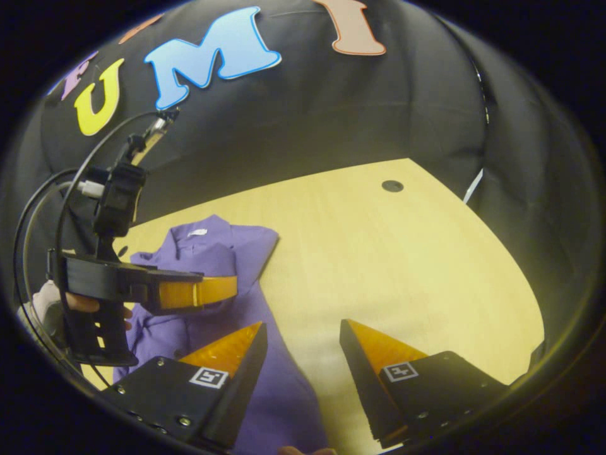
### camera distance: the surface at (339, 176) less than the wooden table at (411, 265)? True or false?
false

